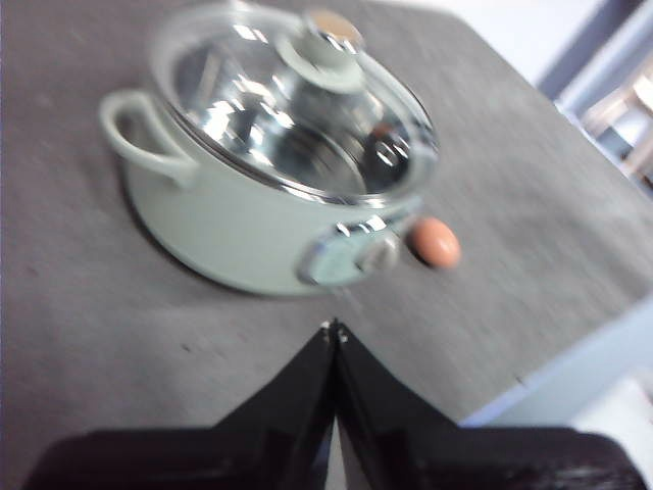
Question: would 61 centimeters of forward travel leave the gripper short of the brown egg at [434, 240]
Answer: no

Question: What's the left-right separation from the fingertips to the brown egg at [434, 240]? Tell me briefly.
Answer: Around 10.7 centimeters right.

